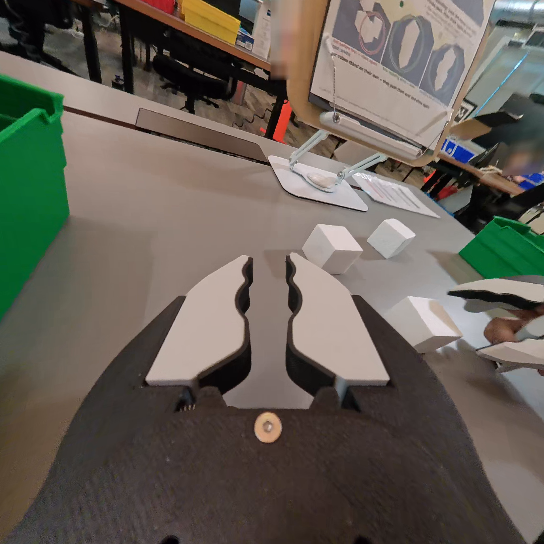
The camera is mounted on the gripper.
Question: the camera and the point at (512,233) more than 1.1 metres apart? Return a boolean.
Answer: false

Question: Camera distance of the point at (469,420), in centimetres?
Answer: about 23.4 centimetres

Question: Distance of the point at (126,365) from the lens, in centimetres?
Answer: about 6.7 centimetres

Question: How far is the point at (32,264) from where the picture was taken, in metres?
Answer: about 0.172 metres

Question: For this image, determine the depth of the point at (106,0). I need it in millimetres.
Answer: about 1115 millimetres

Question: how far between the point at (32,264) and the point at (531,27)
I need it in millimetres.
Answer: about 8421 millimetres

